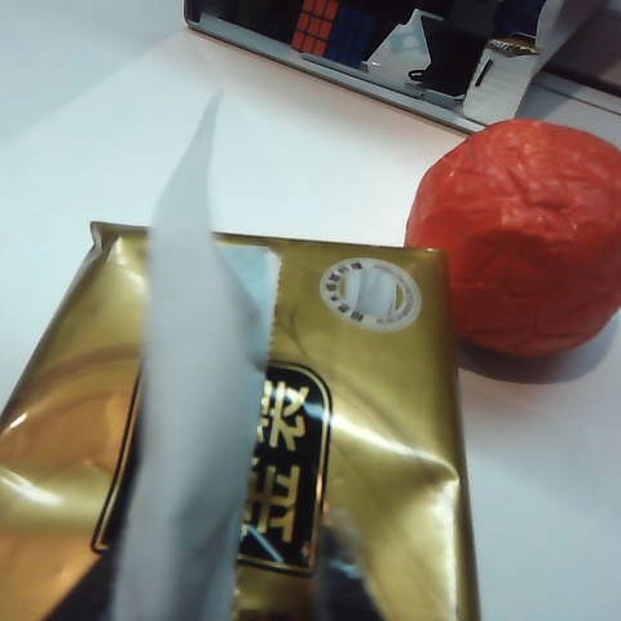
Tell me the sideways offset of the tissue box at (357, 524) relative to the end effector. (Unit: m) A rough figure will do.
Measured left/right from the fingertips, the tissue box at (357, 524) sits 0.02 m to the right.
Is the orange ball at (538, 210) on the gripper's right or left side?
To bring the tool in line with the orange ball at (538, 210), nudge it right.
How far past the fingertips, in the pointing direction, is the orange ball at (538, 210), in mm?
The along-axis distance from the fingertips to the orange ball at (538, 210) works out to 88 mm.
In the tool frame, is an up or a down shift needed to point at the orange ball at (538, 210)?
For pointing at the orange ball at (538, 210), the required vertical shift in the end effector's frame is up.
